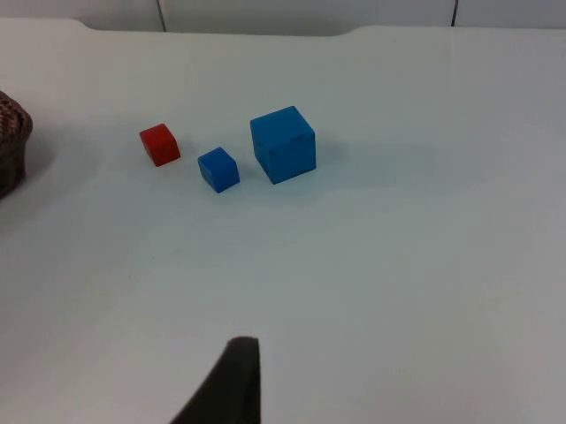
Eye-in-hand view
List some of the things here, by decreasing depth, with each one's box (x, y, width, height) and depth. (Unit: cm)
red cube: [140, 124, 40, 43], 56.0 cm
small blue cube: [198, 148, 42, 45], 52.8 cm
small blue cube: [250, 106, 66, 78], 51.3 cm

